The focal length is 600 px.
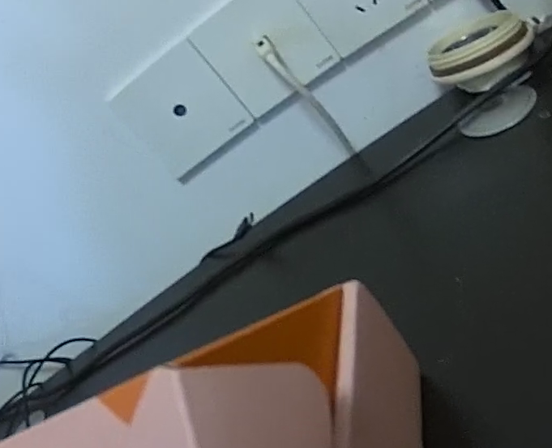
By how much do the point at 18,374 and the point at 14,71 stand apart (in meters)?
0.322

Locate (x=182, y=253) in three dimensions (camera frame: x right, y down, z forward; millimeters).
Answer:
(-83, 25, 534)

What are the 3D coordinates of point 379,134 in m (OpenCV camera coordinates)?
(0.084, -0.074, 0.483)

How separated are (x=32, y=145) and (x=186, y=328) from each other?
0.702 feet

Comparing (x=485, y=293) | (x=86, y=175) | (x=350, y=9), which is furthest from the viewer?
(x=86, y=175)

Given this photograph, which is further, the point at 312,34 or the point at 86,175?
the point at 86,175

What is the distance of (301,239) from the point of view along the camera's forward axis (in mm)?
429

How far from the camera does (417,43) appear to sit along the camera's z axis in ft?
1.501

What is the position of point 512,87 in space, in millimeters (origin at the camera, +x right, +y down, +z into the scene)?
(164, -100, 393)

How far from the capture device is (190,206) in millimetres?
517

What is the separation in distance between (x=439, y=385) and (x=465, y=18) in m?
0.325

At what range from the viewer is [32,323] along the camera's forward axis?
565 mm

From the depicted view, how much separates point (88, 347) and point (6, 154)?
19.9cm

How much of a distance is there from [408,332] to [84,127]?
335 millimetres

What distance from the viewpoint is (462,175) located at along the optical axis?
354mm

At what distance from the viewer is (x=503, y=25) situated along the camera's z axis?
15.48 inches

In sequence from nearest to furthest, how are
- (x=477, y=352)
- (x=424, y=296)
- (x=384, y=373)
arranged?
1. (x=384, y=373)
2. (x=477, y=352)
3. (x=424, y=296)

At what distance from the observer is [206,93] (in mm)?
474

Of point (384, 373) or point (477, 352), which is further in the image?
point (477, 352)

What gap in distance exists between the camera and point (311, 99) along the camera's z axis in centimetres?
44.8

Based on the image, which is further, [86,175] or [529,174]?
[86,175]

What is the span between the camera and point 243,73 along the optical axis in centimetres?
46.8

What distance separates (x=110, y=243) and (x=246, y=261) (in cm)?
14.6
